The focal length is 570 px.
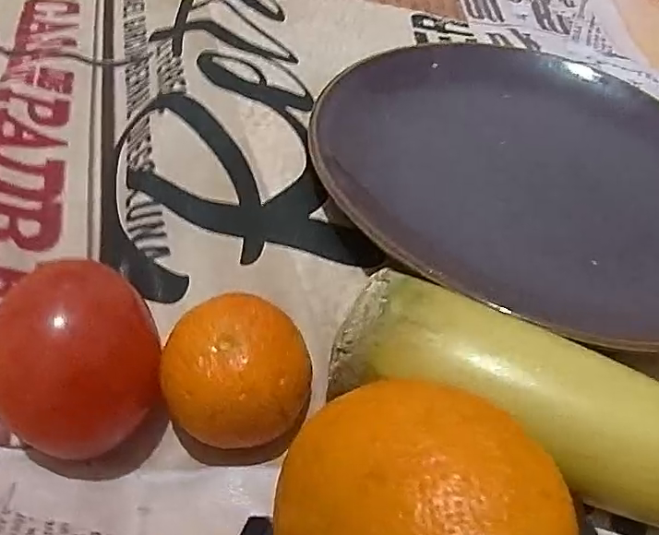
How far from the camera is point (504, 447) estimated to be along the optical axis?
8.4 centimetres

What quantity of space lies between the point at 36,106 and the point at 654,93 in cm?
33.3

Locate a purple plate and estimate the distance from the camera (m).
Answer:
[550, 185], 0.215 m

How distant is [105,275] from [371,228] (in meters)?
0.076

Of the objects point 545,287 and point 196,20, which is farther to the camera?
point 196,20

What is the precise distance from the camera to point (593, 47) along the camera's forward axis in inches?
14.34

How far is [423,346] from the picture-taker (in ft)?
0.421

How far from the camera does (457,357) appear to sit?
126 millimetres

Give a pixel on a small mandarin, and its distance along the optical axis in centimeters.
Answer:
(234, 370), 12.5 centimeters

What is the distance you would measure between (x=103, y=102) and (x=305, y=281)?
0.150 meters

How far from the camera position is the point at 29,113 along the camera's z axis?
0.213m

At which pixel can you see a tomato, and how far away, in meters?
[70, 357], 0.116 meters

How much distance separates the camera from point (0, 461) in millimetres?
125

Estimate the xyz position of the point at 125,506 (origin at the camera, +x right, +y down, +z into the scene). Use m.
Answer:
(-0.052, 0.055, 0.124)

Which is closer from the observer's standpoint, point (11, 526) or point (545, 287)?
point (11, 526)

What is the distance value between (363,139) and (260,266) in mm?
69

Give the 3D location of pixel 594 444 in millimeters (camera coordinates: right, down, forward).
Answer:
(60, 39, 114)

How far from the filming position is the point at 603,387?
120 mm

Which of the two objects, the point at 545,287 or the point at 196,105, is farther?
the point at 196,105

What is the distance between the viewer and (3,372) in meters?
0.113
